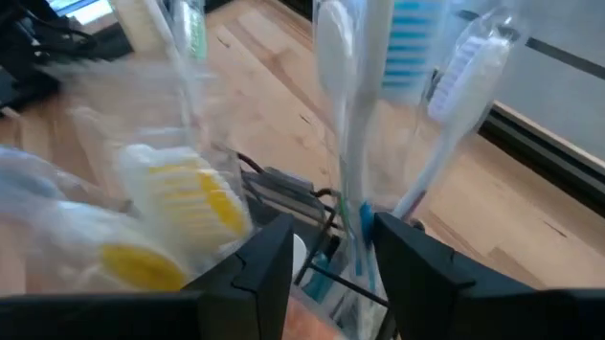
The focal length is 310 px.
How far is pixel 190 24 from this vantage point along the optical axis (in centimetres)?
16.9

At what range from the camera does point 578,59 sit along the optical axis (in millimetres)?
1414

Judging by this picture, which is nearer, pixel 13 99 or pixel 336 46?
pixel 336 46

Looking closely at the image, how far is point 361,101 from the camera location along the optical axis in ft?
0.34

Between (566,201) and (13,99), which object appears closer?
(566,201)

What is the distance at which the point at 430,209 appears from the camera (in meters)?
0.24

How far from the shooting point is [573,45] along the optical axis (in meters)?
1.47

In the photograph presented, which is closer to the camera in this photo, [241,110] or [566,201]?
[566,201]

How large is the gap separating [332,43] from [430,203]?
180 millimetres

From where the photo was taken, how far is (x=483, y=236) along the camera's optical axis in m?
0.22

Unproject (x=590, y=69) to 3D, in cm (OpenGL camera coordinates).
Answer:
(130.2, 45.5, -136.8)

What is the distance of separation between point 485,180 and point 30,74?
58.2cm

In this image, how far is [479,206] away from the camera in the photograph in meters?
0.23

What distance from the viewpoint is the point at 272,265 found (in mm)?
70

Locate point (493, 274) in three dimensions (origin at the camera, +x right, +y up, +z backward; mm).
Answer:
(40, -22, -63)

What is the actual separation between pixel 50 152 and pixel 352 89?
42.7 cm

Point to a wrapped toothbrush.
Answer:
(346, 141)

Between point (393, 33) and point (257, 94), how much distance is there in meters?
0.28
